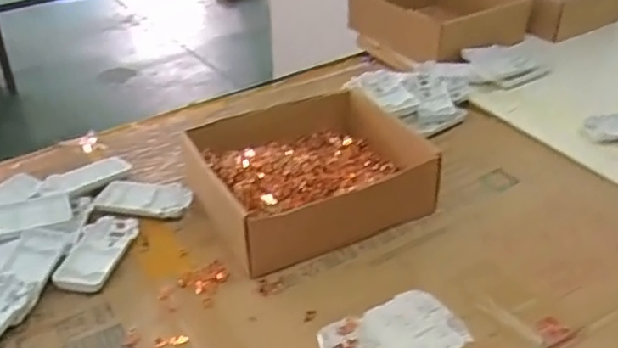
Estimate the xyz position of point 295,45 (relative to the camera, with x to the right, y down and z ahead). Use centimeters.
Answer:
(-2.9, -28.3, 144.5)

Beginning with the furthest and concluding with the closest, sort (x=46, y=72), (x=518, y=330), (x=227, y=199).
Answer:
(x=46, y=72), (x=227, y=199), (x=518, y=330)

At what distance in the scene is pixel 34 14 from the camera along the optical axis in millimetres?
2207

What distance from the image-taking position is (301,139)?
735 mm

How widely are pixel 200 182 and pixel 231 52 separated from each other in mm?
1876

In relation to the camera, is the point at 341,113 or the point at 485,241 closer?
the point at 485,241

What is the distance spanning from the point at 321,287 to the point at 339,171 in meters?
0.140

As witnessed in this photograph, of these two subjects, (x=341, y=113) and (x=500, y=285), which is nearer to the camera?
(x=500, y=285)

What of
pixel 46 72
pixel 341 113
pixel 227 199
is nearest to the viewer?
pixel 227 199

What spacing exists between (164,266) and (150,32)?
81.94 inches

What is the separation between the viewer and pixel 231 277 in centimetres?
58.6

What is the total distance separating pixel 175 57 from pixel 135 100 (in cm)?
21.4

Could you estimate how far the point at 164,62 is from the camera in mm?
2394

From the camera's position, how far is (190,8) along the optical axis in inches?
107.99

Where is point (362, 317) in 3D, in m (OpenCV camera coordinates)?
(0.045, 0.120, 0.548)

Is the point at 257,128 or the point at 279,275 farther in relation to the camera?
the point at 257,128

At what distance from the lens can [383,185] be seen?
24.71 inches

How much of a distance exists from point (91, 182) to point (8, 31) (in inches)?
67.68

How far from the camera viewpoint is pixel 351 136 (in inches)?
29.10

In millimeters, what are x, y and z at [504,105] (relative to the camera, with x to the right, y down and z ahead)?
(243, -85, 815)

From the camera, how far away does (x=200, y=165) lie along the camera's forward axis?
628mm

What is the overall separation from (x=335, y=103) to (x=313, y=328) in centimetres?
28.8

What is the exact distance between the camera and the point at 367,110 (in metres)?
0.712
